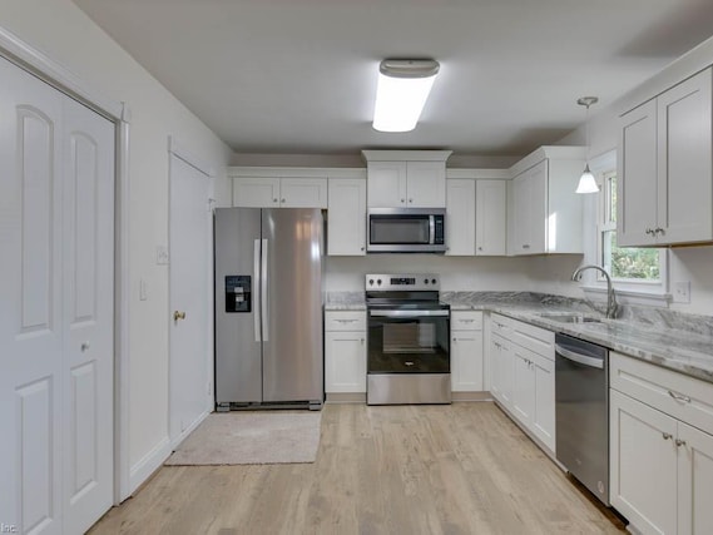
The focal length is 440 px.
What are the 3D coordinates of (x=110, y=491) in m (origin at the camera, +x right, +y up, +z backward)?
(-1.24, -1.14, -2.27)

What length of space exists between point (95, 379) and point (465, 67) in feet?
8.26

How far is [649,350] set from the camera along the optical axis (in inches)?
72.2

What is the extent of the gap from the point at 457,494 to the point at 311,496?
80cm

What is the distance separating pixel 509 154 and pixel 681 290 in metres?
2.45

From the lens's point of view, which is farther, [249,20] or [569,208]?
[569,208]

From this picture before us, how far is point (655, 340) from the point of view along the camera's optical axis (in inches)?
82.6

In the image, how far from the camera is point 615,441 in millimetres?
2029

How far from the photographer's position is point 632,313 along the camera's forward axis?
9.17ft

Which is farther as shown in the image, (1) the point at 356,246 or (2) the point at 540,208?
(1) the point at 356,246

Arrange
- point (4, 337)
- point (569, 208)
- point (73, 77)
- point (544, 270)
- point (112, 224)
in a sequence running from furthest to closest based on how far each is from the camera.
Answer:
point (544, 270) → point (569, 208) → point (112, 224) → point (73, 77) → point (4, 337)

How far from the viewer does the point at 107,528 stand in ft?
6.97

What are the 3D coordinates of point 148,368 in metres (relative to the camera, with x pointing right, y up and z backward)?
(-1.21, -0.59, -2.61)

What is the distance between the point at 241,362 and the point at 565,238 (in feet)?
9.45

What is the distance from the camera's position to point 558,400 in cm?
260

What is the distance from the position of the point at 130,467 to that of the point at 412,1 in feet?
8.92

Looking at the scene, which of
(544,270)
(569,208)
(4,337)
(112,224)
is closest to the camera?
(4,337)

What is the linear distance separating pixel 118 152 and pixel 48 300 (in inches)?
34.1

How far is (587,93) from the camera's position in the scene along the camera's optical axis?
9.34 ft

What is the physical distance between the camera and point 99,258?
215 cm

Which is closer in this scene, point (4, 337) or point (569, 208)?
point (4, 337)

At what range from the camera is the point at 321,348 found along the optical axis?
3.87m

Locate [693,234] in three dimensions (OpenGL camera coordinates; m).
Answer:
(1.49, 0.14, -1.89)
